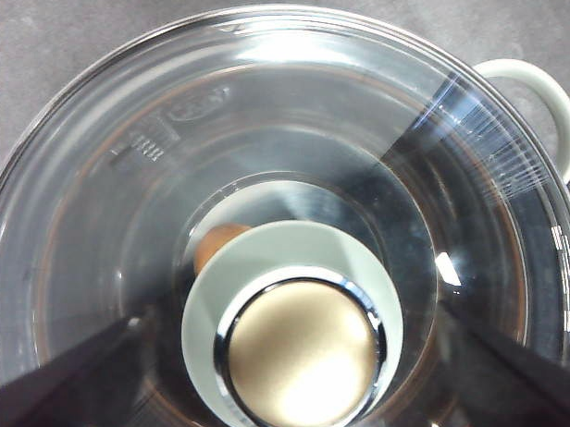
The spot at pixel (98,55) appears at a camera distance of 30.5 cm.
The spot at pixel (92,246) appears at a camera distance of 20.3 cm.
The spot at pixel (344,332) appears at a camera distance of 10.8 cm.
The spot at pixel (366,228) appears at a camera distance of 26.1 cm.
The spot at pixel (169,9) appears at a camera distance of 30.8 cm.
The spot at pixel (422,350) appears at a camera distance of 25.2 cm.
